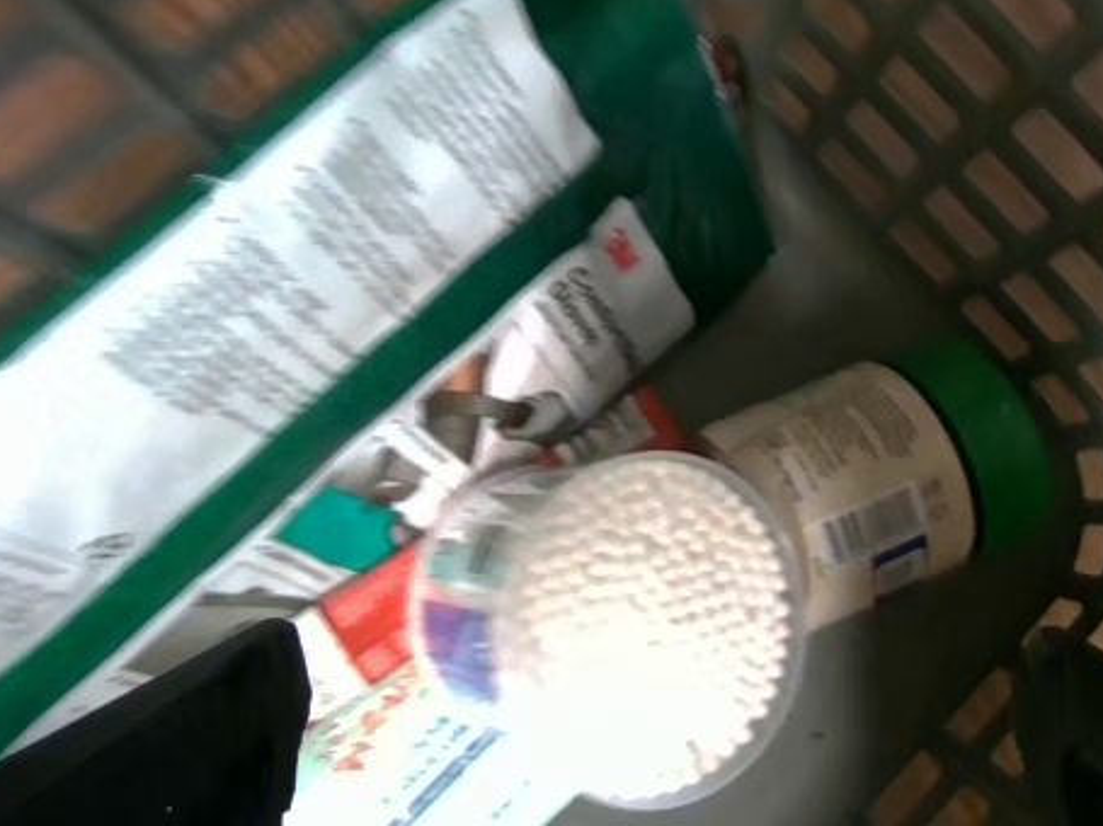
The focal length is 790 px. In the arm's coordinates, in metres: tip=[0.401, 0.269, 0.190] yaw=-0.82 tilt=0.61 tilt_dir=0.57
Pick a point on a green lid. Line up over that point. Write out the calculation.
Green lid: pixel (973, 398)
Going straight down, the gripper lands at: (601, 597)
Error right in the picture ≈ 0.106 m
Error up in the picture ≈ 0.050 m
Picture right, in the arm's axes = (cos(yaw), sin(yaw)) = (cos(-0.82), sin(-0.82)) = (0.682, -0.731)
Picture up, in the arm's axes = (-sin(yaw), cos(yaw)) = (0.731, 0.682)
Move = error right × picture right + error up × picture up = 0.106 × (0.682, -0.731) + 0.050 × (0.731, 0.682) = (0.109, -0.043) m
New position = tip + move = (0.401, 0.269) + (0.109, -0.043) = (0.510, 0.226) m
Distance to move = √(0.109² + (-0.043)²) = 0.117 m
Lined up before the move (within 0.02 m)? 0.117 ≥ 0.02, so no
